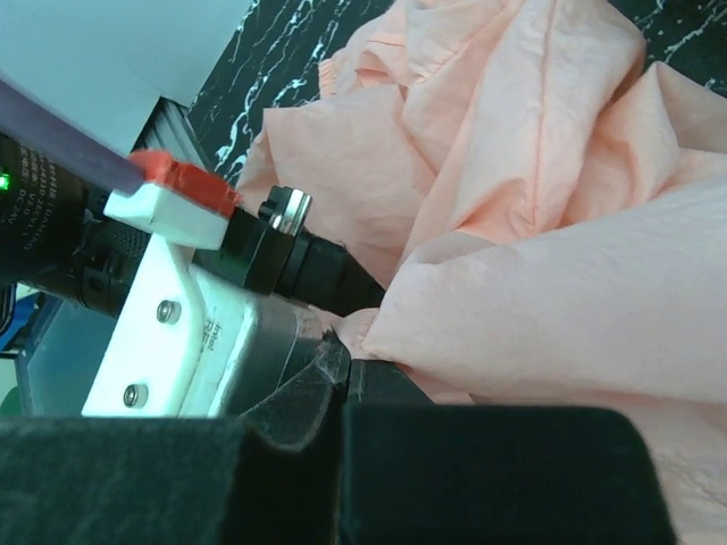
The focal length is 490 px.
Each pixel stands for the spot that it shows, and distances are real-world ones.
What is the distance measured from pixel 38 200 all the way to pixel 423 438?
0.510 ft

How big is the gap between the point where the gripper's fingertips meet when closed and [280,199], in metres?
0.058

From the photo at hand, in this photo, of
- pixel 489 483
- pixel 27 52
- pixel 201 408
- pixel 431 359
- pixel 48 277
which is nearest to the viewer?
pixel 489 483

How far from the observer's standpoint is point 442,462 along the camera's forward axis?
0.031 m

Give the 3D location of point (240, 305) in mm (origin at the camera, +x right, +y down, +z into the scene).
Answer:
(-27, 7, 109)

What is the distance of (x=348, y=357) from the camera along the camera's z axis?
113mm

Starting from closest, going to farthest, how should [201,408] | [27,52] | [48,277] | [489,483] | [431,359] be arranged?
1. [489,483]
2. [201,408]
3. [431,359]
4. [48,277]
5. [27,52]

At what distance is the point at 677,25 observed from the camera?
28.3cm

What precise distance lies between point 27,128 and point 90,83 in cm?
63.0

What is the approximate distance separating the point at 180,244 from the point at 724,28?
1.034ft

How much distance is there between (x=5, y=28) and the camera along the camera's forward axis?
54.7 centimetres

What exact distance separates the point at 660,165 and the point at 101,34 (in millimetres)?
634

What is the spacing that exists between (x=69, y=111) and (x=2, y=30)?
0.357ft

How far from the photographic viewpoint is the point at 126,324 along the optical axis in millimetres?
122

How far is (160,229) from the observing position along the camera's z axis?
113 mm

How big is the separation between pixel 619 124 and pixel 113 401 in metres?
0.208

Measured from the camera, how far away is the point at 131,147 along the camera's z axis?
0.711m

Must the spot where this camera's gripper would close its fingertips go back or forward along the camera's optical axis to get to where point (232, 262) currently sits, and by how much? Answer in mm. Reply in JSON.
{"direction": "back", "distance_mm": 33}

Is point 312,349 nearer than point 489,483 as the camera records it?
No

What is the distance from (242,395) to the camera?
0.108m

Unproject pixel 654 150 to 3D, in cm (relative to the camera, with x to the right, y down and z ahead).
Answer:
(11.7, -4.9, 19.3)

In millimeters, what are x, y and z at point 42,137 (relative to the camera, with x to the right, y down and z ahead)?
(-63, -27, 99)

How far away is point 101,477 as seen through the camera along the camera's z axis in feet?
0.104

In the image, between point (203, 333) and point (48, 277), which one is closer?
point (203, 333)

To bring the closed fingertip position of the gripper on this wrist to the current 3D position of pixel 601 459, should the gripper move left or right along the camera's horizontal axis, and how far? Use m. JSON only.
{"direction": "right", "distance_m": 0.018}

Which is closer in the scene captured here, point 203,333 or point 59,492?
point 59,492

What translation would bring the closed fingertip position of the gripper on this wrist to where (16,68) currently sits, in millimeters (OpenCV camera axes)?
(-395, -253, 427)
